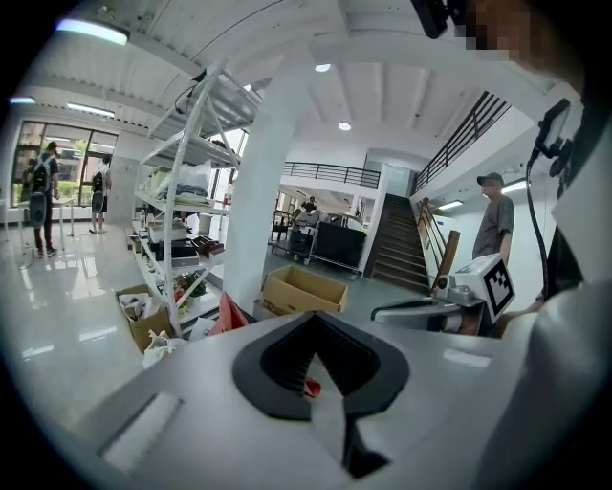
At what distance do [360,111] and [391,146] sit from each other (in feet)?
6.87

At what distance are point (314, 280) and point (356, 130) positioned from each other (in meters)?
7.56

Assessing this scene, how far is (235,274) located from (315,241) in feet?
5.30

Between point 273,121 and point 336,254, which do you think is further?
point 336,254

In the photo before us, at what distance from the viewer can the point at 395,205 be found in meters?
4.84

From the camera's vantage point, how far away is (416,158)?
17.207 ft

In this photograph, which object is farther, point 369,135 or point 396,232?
point 369,135

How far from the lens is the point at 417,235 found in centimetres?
347.1

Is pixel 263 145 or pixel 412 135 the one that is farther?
pixel 412 135

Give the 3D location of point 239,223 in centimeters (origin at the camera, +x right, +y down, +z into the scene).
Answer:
(-48.3, -12.5, 92.0)

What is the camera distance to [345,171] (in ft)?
20.95

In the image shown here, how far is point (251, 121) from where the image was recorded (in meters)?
1.01

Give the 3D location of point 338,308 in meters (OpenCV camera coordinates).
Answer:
(0.189, 0.448, 0.909)

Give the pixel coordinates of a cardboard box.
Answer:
(304, 291)

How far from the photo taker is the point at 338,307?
90.9 centimetres

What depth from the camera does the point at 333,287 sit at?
1.29m

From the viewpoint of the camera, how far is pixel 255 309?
1.14 metres

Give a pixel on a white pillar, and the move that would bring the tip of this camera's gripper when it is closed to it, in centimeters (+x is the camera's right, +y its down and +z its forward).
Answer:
[255, 201], offset (-37.8, -32.5, 81.0)

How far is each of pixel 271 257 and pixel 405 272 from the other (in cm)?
263.1
